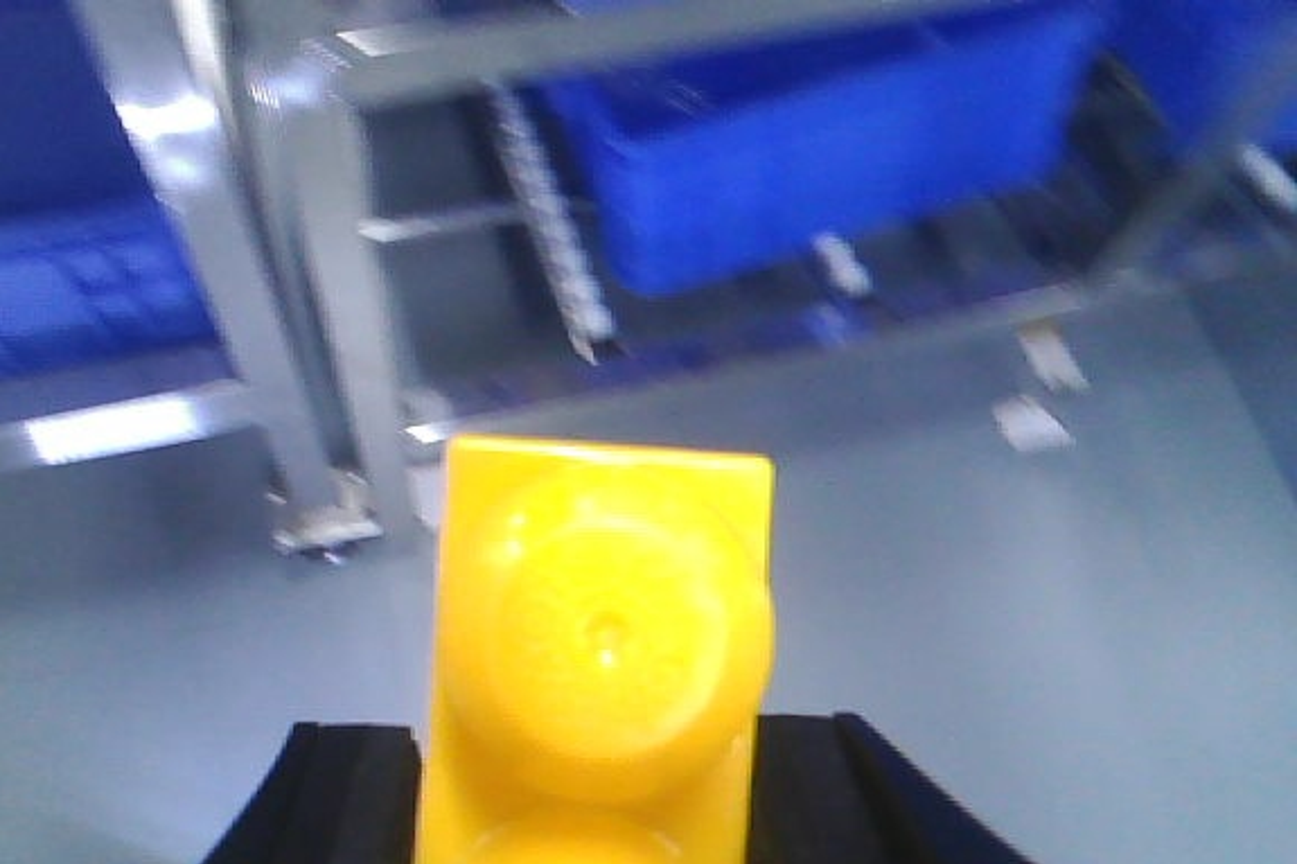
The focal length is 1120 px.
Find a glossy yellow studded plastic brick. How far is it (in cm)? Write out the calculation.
Pixel: (589, 768)
Edges: (428, 756), (749, 781)
Span in pixels = sqrt((749 - 428)^2 + (781 - 756)^2) = 322 px
True span ≈ 3.0 cm
Depth = focal length * true span / span in pixels = 1120 * 3.0 / 322 = 10.4 cm
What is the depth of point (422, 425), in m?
0.927
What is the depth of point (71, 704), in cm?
106.4
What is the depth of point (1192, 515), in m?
1.246
